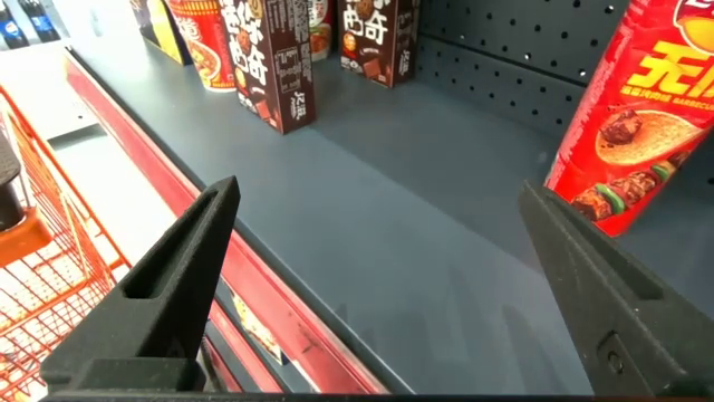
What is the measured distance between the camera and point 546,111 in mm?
377

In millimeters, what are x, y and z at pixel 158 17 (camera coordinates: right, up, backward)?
(-282, 261, -520)

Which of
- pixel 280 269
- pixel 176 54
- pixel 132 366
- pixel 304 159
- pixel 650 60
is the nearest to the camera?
pixel 132 366

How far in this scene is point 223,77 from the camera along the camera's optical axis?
18.73 inches

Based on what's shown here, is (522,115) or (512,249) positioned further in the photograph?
(522,115)

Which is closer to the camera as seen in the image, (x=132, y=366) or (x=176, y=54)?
(x=132, y=366)

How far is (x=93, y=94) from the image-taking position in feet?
1.605

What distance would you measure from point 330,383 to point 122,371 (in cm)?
21.9

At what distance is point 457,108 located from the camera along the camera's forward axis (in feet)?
1.431

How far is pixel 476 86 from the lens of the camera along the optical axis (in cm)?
43.1

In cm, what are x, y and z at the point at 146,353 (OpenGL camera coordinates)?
(-3.9, -2.9, -6.7)

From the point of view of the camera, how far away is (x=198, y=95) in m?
0.472

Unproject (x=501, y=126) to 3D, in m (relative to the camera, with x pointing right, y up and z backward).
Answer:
(0.163, 0.081, -0.406)

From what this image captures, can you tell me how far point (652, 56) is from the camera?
0.676 feet

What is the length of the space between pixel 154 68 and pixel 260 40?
0.871 feet

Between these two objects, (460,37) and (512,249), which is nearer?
(512,249)

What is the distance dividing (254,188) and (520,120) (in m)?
0.295

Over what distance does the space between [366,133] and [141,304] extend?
1.166 ft

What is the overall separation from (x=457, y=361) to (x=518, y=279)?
8.2cm

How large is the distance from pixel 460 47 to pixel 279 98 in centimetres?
22.0

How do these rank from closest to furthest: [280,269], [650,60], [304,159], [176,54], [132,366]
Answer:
[132,366], [650,60], [280,269], [304,159], [176,54]

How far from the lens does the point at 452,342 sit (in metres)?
0.235

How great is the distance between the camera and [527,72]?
37.7cm
